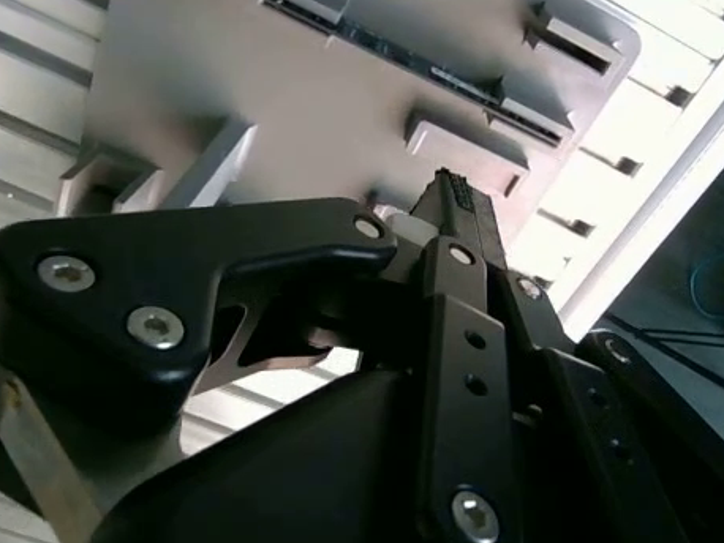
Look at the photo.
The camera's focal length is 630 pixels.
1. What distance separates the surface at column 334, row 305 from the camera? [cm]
Approx. 11.4 cm
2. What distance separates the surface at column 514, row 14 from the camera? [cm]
Approx. 25.8 cm
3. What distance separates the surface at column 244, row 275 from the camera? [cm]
Approx. 9.6 cm
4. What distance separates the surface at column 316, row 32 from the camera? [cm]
Approx. 24.8 cm
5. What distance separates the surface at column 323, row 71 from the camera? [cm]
Approx. 28.0 cm
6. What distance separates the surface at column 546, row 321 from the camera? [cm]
Approx. 11.9 cm
